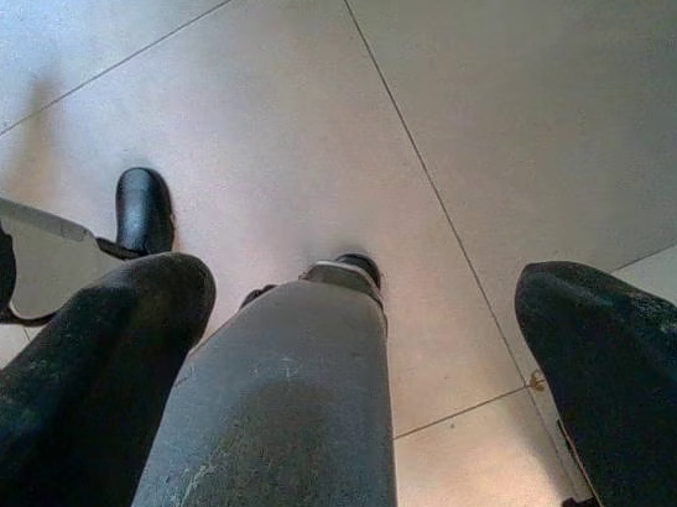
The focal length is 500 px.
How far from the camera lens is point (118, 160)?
2.089 ft

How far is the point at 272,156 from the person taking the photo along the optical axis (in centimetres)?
61.7

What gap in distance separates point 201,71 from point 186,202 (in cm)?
16.4

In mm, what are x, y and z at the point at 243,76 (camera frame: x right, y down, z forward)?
(-116, -216, 600)

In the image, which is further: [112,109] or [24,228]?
[112,109]

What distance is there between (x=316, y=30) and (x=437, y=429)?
1.726 feet

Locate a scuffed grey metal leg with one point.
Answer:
(281, 423)

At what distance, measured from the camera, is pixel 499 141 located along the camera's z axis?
1.929ft

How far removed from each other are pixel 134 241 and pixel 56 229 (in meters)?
0.220

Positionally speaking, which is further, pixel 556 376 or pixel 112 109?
pixel 112 109

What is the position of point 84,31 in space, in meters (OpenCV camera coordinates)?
(-0.319, -0.279, 0.608)

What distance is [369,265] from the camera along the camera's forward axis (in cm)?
61.9

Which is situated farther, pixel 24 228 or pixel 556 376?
pixel 24 228

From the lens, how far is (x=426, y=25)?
569 millimetres

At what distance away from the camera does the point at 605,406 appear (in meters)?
0.078

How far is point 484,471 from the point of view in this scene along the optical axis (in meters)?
0.669

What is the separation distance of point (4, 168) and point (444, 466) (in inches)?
28.04

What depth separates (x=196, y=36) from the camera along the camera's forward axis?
59.8cm
